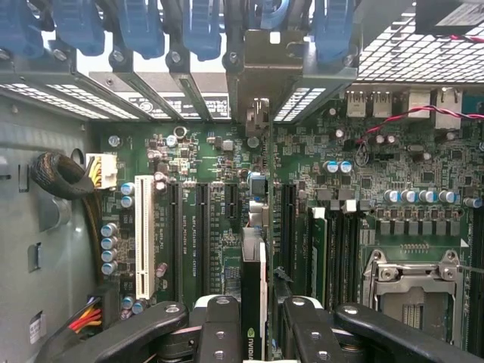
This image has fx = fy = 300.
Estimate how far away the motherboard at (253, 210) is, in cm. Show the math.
Physical size ≈ 27.7 cm
Edges: (103, 197), (476, 230)
Apparent size = √((476 − 103)² + (230 − 197)²) = 374 px
Depth = focal length × physical size ÷ apparent size = 300 × 27.7 ÷ 374 = 22.2 cm
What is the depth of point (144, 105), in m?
0.17
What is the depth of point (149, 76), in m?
0.11
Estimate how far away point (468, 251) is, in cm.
22.0
